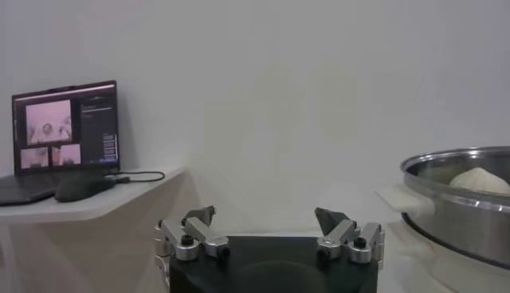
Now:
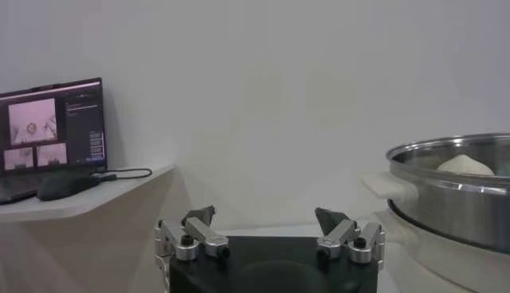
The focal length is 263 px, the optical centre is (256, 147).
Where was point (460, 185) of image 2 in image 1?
[478, 202]
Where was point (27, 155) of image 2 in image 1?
[42, 155]
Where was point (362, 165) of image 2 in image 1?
[373, 172]
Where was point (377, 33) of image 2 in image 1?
[391, 39]
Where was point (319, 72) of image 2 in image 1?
[332, 79]
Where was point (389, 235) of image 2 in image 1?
[401, 247]
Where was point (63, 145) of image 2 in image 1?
[77, 146]
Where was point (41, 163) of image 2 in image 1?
[56, 163]
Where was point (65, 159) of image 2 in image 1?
[79, 160]
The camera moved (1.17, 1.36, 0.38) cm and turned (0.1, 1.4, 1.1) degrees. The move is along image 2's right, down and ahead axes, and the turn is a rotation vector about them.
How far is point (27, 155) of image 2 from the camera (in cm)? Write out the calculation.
Same point in image 1: (42, 155)
Lens distortion: small
With the camera's turn undone = (42, 155) rotated by (-0.1, -1.4, -1.1) degrees = (31, 160)
Parallax in y = 160 - 155 = 5 px, too small to triangulate
Depth: about 73.7 cm
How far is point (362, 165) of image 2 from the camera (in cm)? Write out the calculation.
Same point in image 1: (373, 172)
Lens distortion: small
With the camera's turn undone = (373, 172) rotated by (-0.1, -1.4, -1.1) degrees = (366, 170)
Parallax in y = 170 - 165 = 5 px, too small to triangulate
Depth: about 65.4 cm
